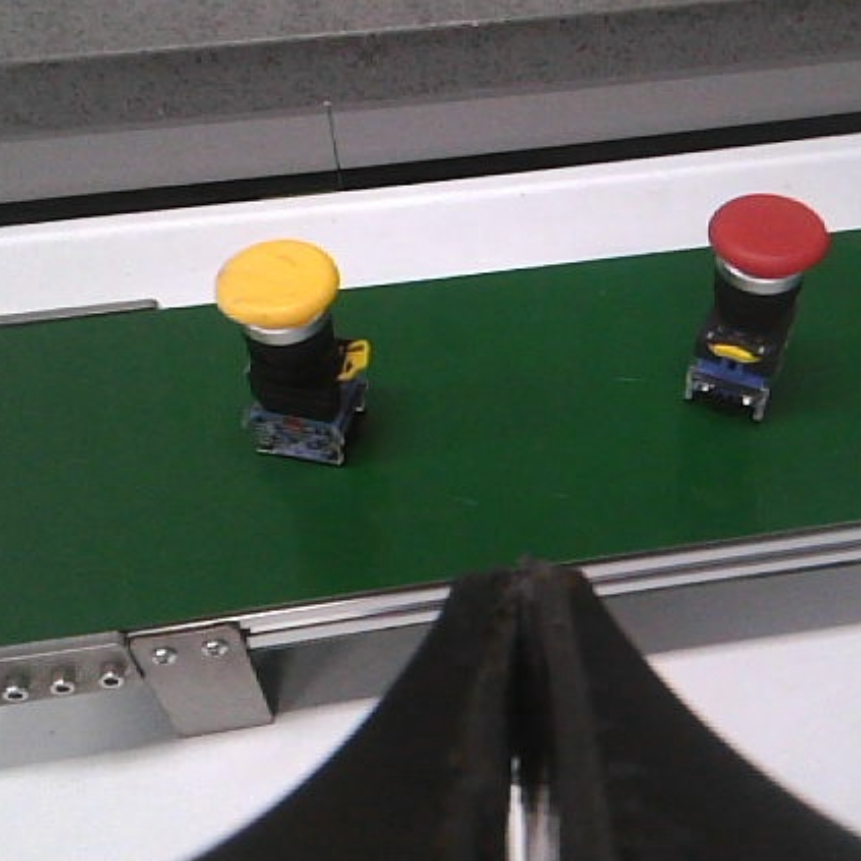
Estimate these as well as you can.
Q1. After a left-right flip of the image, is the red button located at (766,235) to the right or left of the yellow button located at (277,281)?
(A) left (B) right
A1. A

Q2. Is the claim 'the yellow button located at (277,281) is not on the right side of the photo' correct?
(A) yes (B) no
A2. A

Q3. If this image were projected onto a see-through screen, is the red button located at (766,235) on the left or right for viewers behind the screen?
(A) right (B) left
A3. B

